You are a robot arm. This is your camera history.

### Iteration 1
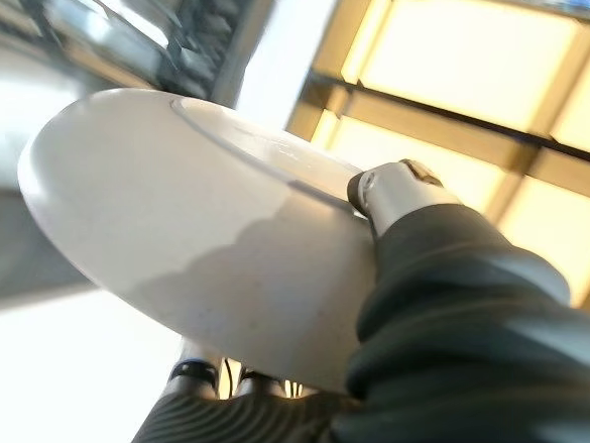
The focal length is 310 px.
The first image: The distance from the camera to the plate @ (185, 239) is 0.084 m.

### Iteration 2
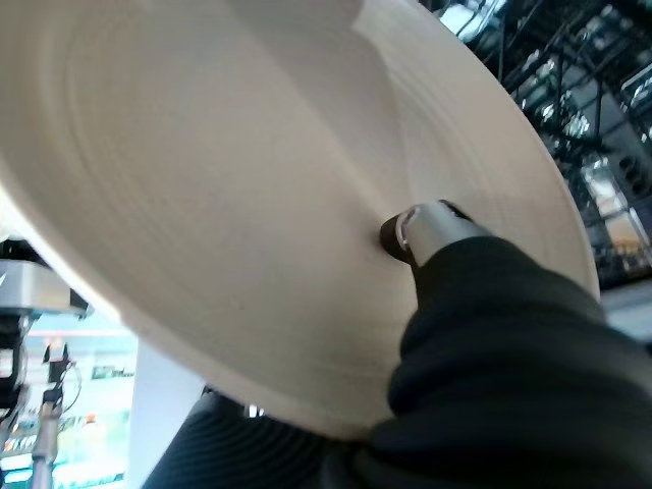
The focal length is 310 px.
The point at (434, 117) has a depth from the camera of 0.151 m.

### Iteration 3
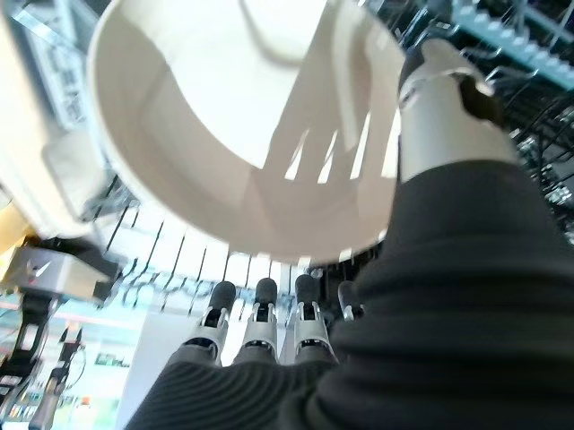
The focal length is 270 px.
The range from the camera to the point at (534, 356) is 0.039 m.
